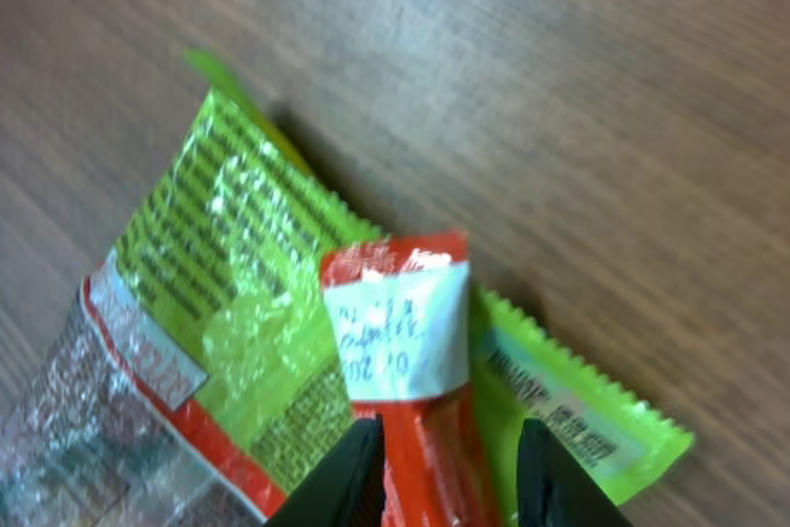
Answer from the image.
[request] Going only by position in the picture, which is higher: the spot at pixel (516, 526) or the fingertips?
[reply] The fingertips.
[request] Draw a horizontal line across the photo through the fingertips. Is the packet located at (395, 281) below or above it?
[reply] Above.
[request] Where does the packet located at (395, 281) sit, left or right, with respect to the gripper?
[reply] Left.
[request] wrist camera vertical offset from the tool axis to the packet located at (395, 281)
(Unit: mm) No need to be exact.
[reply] Up: 19 mm.
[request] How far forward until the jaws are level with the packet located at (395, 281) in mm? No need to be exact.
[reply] 23 mm.
